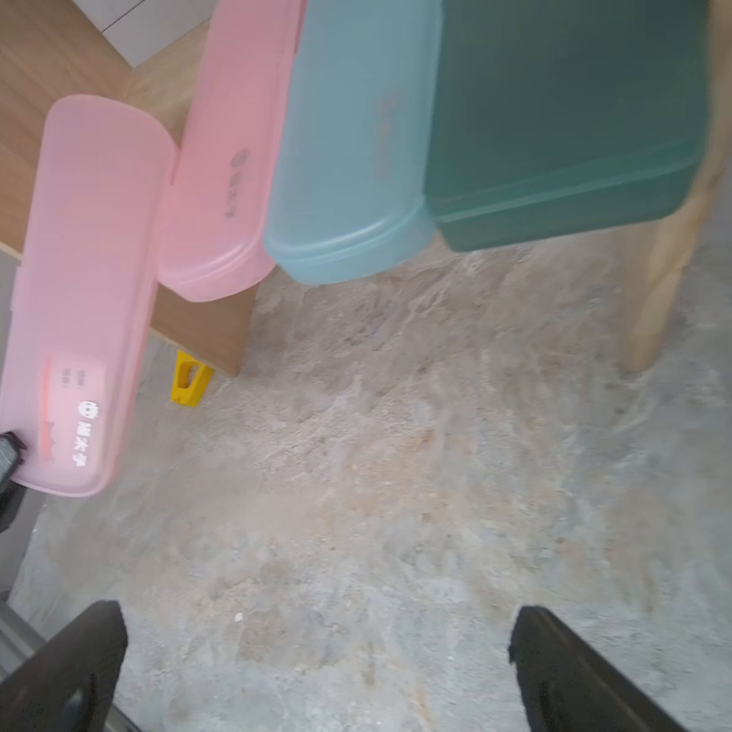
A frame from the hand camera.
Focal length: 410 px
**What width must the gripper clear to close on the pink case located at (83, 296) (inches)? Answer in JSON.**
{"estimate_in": 3.1}

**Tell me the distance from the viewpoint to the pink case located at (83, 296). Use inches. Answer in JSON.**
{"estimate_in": 9.3}

